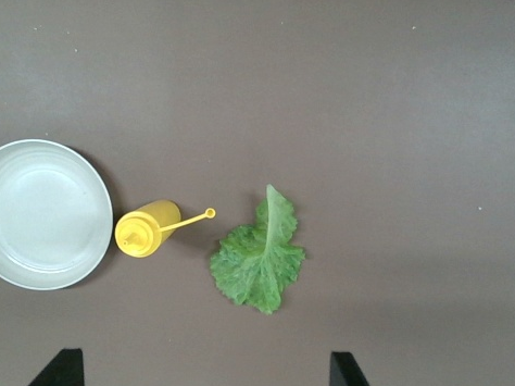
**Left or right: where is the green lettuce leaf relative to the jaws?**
Right

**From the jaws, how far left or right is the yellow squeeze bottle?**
Left: 7.9cm

